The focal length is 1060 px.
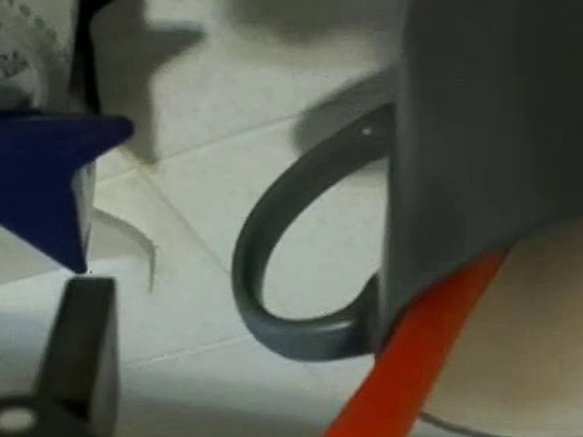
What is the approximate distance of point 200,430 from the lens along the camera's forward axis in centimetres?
47.6

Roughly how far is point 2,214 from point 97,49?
0.197ft

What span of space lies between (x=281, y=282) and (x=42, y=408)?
26.7cm

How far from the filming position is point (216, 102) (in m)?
0.302

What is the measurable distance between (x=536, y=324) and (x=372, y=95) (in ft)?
0.279

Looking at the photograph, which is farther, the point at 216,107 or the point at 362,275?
the point at 362,275

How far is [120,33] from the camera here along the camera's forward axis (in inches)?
10.94

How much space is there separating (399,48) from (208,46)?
2.04 inches

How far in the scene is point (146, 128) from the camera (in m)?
0.309

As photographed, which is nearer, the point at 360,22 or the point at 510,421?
the point at 510,421

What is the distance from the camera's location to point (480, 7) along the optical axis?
238mm

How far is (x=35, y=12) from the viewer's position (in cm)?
21.3

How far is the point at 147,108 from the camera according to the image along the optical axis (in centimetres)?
30.2

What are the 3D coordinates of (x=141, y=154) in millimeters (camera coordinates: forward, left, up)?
(319, 46, 20)

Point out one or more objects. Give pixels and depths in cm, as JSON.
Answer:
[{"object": "orange utensil", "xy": [377, 413], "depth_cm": 19.3}, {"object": "tapered gray mug", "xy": [565, 89], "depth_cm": 20.8}]

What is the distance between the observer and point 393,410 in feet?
0.636

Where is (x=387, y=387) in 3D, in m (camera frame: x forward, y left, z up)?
(0.196, -0.017, -0.031)

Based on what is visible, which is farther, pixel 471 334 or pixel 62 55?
pixel 471 334
